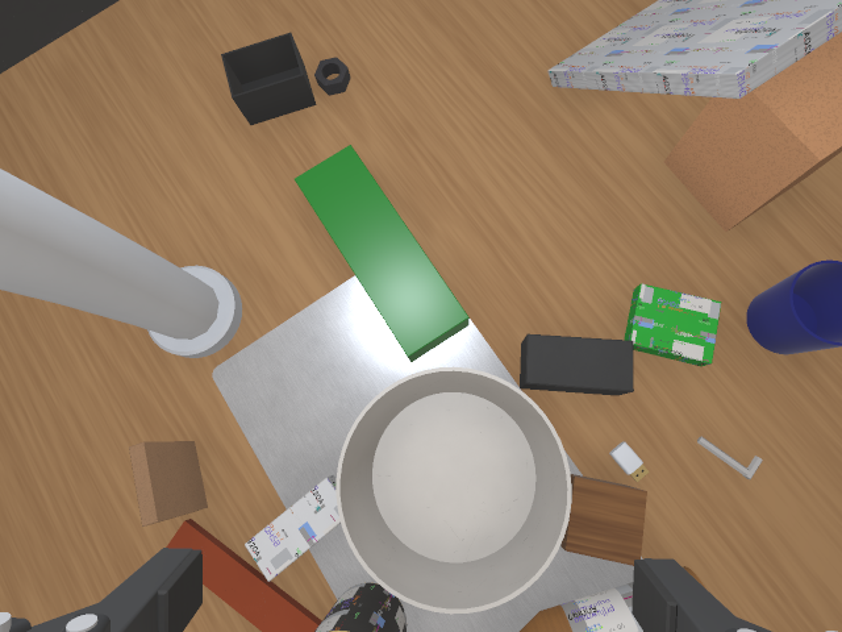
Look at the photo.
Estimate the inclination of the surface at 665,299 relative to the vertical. 90 degrees
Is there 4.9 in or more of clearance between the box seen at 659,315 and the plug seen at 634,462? no
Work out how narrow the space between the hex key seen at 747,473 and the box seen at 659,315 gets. 2.5 in
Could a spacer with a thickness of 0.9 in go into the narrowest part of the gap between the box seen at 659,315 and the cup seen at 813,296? yes
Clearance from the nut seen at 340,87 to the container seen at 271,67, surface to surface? 0.3 in
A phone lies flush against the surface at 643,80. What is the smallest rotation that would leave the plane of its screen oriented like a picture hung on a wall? 0 degrees
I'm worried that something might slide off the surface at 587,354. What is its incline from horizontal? 0 degrees
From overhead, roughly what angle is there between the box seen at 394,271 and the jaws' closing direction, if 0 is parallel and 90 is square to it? 56 degrees
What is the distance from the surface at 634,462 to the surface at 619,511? 2.6 in
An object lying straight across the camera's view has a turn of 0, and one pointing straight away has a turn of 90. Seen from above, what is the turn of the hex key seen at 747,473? 38 degrees
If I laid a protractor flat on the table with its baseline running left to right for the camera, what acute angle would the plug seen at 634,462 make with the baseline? 52 degrees
